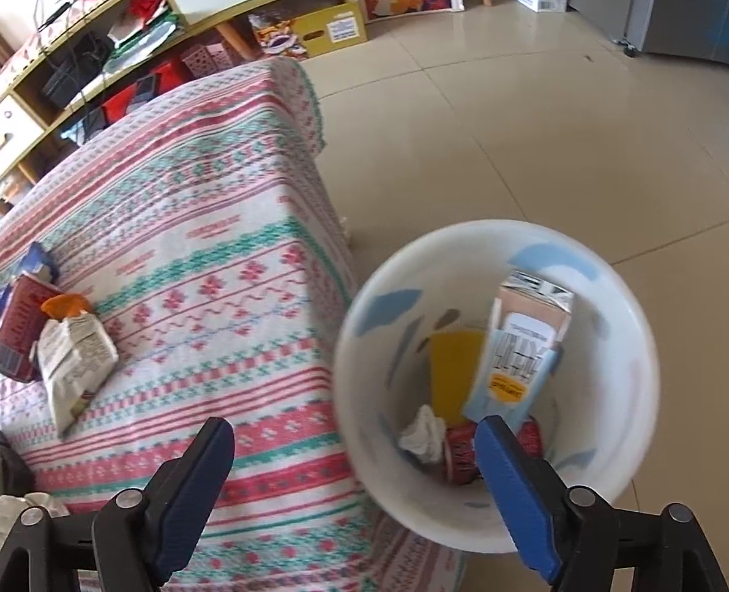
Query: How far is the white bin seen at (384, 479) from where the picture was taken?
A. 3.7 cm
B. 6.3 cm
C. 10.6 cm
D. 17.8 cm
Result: D
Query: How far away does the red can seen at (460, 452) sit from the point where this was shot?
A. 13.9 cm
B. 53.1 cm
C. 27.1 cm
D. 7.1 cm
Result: C
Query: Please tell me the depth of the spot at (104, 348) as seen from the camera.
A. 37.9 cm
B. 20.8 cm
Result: B
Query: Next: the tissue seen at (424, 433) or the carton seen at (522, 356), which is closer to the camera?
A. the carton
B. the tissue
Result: A
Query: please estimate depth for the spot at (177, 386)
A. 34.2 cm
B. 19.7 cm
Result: B
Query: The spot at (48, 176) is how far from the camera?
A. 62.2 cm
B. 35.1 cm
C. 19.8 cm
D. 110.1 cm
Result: B
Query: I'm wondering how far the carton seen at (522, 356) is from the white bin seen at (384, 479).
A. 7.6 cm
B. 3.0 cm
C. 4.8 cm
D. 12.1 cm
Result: D
